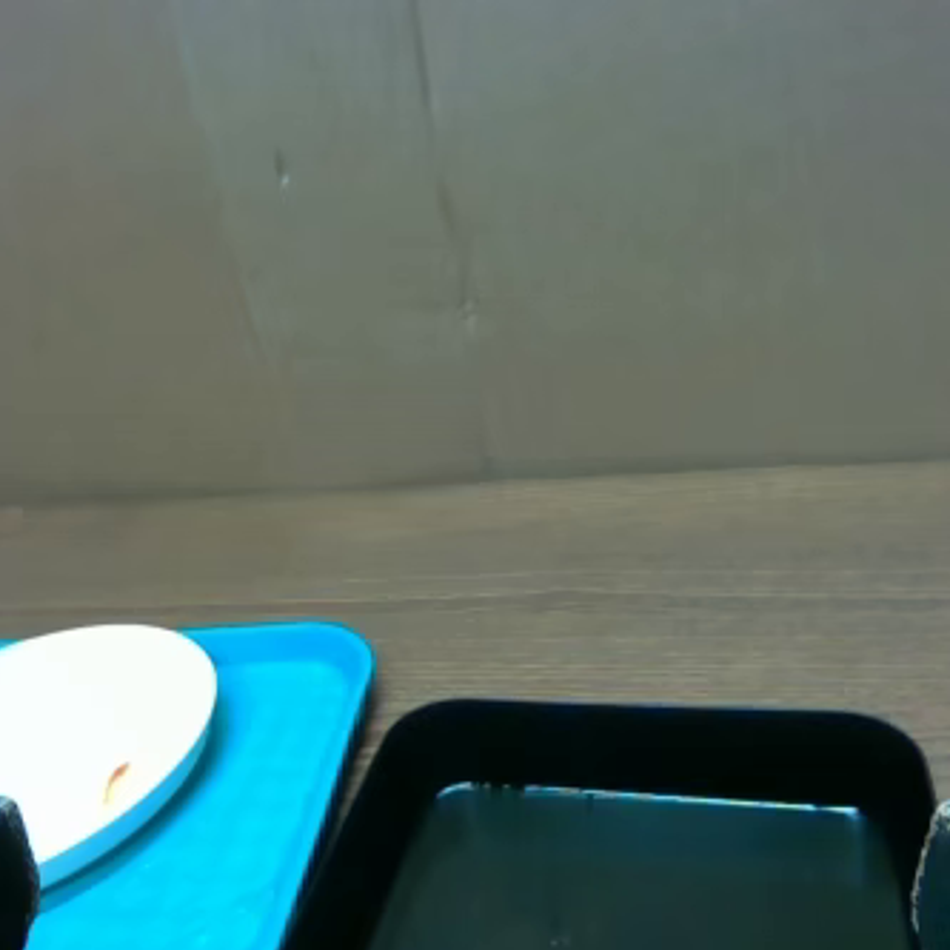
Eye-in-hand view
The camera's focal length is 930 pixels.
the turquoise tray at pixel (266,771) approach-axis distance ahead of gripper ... 246 millimeters
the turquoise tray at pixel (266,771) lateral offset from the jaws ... left 90 millimeters
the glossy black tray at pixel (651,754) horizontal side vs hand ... right
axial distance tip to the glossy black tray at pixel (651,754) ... 207 millimeters
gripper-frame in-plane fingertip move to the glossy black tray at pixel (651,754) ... right 66 millimeters, then down 157 millimeters
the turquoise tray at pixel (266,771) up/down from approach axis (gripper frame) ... down 199 millimeters
